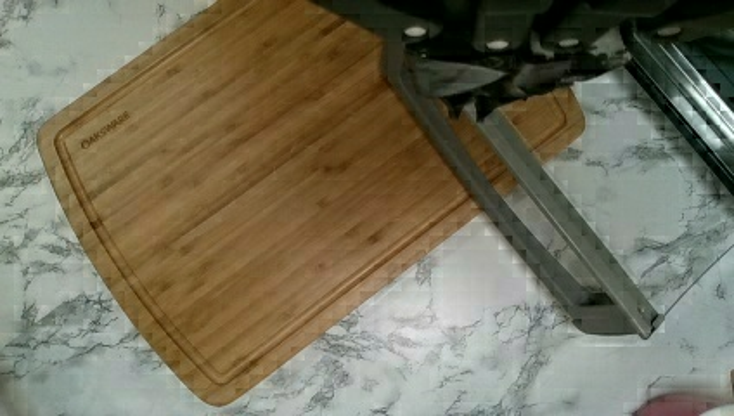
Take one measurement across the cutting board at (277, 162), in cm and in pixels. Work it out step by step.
True size ≈ 29.3 cm
Endpoints: (106, 285), (387, 85)
Apparent size = √((387 − 106)² + (285 − 85)²) = 345 px
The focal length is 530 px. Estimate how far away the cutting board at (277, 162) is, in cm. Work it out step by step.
Distance from the camera = focal length × true size ÷ apparent size = 530 × 29.3 ÷ 345 = 45.0 cm
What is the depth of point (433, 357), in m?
0.448
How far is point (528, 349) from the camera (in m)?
0.447
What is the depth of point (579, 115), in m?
0.459
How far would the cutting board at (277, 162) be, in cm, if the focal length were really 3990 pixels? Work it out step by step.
Distance from the camera = focal length × true size ÷ apparent size = 3990 × 29.3 ÷ 345 = 338.9 cm
